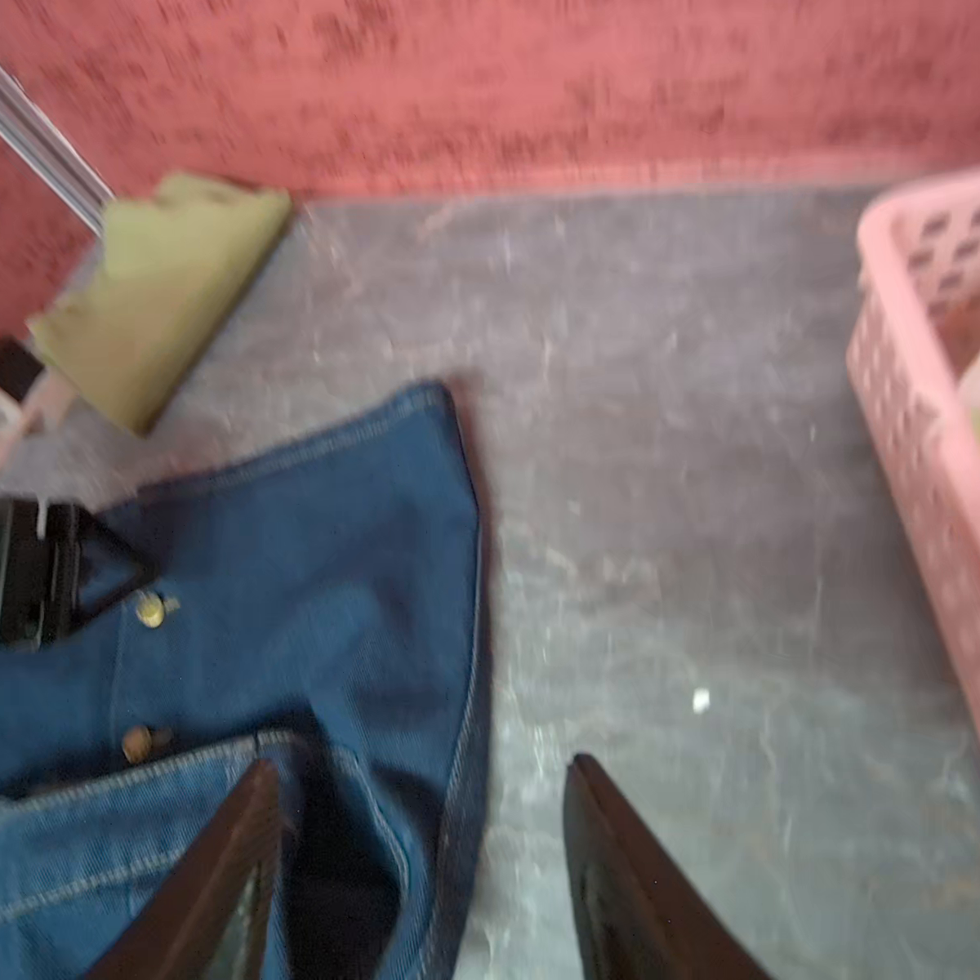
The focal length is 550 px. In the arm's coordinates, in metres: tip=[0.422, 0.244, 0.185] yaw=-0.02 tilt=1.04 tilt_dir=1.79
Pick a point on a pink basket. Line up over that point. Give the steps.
Pink basket: pixel (958, 239)
Where the gripper would land: (566, 815)
Error right in the image ≈ 0.181 m
Error up in the image ≈ 0.177 m
Image right, in the arm's axes = (cos(yaw), sin(yaw)) = (cos(-0.02), sin(-0.02)) = (1.000, -0.020)
Image up, in the arm's axes = (-sin(yaw), cos(yaw)) = (0.020, 1.000)
Move = error right × image right + error up × image up = 0.181 × (1.000, -0.020) + 0.177 × (0.020, 1.000) = (0.185, 0.173) m
Target = tip + move = (0.422, 0.244) + (0.185, 0.173) = (0.607, 0.417) m
Length of the move = √(0.185² + 0.173²) = 0.253 m
Lined up before moving (within 0.02 m)? 0.253 ≥ 0.02, so no
